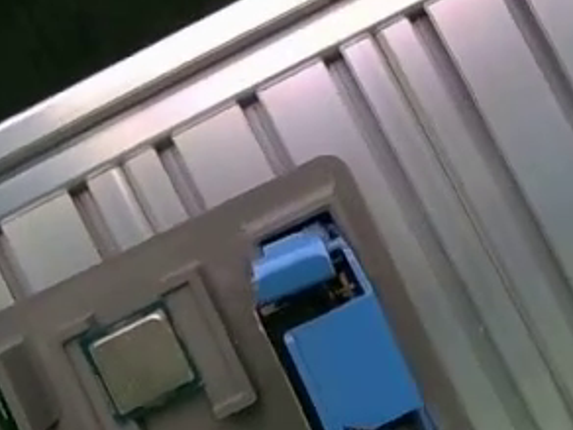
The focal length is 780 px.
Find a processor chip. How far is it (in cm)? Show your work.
Pixel: (140, 360)
Opposite edges: (121, 324), (161, 403)
Span in the image = sqrt((161 - 121)**2 + (403 - 324)**2) = 89 px
True span ~ 3.4 cm
Depth = focal length * true span / span in the image = 780 * 3.4 / 89 = 29.8 cm
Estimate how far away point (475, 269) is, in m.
0.320
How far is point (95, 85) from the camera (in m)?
0.323
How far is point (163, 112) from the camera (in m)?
0.323
